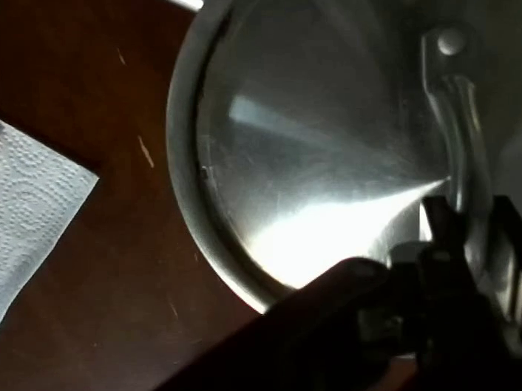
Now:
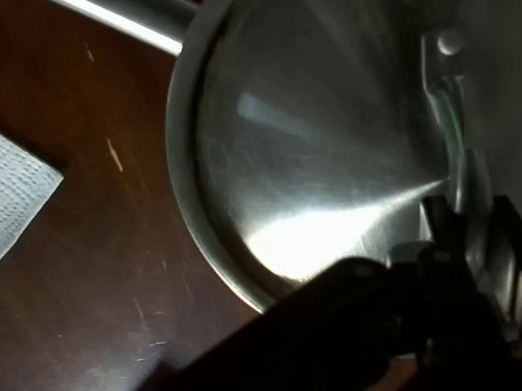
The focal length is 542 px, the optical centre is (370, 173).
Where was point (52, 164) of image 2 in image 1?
[88, 166]
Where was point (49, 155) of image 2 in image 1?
[84, 158]
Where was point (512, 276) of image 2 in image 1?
on the gripper
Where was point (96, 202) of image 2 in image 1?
[129, 200]
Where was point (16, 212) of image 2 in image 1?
[54, 218]
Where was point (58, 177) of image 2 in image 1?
[94, 178]
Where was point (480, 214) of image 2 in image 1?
moved
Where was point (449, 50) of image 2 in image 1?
moved
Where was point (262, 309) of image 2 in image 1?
moved
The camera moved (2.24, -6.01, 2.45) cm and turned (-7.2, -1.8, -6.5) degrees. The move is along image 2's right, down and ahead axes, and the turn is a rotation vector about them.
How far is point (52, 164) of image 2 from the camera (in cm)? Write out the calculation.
Match in image 1: (88, 166)
Lens distortion: small
Without the rotation = (88, 166) rotated by (7.2, 1.8, 6.5) degrees = (112, 67)
Shift in y = 67 - 164 = -97 px
Pixels from centre = 67 - 173 = -106 px
Depth = (focal length · move down - pixels from centre · move ahead) / shift = (542 · (-6.01) - (-106) · 2.45) / (-97) = (-3257.42 - (-259.7)) / (-97) = -2997.72 / (-97) = 30.9 cm
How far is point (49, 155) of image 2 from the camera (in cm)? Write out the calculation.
Match in image 1: (84, 158)
Lens distortion: small
Without the rotation = (84, 158) rotated by (7.2, 1.8, 6.5) degrees = (109, 59)
Shift in y = 59 - 155 = -96 px
Pixels from centre = 59 - 173 = -114 px
Depth = (focal length · move down - pixels from centre · move ahead) / shift = (542 · (-6.01) - (-114) · 2.45) / (-96) = (-3257.42 - (-279.3)) / (-96) = -2978.12 / (-96) = 31.0 cm
